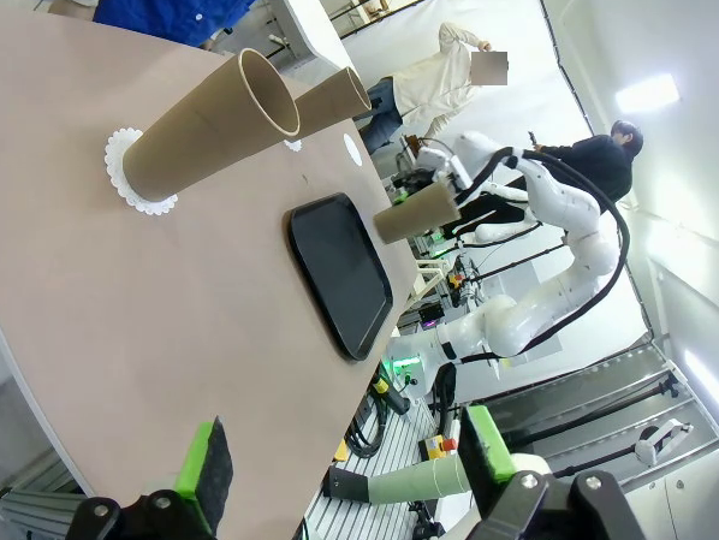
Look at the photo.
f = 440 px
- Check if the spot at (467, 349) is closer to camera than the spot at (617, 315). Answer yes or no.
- yes
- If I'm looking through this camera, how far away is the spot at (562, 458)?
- 132.2 in
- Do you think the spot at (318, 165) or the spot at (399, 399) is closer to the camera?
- the spot at (318, 165)
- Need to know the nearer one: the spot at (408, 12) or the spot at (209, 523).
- the spot at (209, 523)
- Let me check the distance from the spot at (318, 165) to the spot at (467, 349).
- 25.9 in
